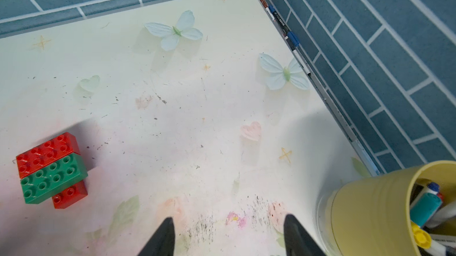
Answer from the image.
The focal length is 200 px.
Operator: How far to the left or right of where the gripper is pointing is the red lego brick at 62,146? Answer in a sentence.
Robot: The left/right displacement of the red lego brick at 62,146 relative to the tool tip is 23.3 cm left.
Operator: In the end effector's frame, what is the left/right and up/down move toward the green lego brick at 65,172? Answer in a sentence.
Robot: The alignment correction needed for the green lego brick at 65,172 in the gripper's own frame is 21.6 cm left and 9.8 cm down.
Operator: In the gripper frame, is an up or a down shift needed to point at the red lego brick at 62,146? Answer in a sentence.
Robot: For pointing at the red lego brick at 62,146, the required vertical shift in the tool frame is down.
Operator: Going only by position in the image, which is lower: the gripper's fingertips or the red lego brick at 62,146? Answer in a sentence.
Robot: The gripper's fingertips are lower in the image.
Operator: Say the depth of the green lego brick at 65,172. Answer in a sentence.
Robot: The estimated depth of the green lego brick at 65,172 from the camera is 26.4 cm.
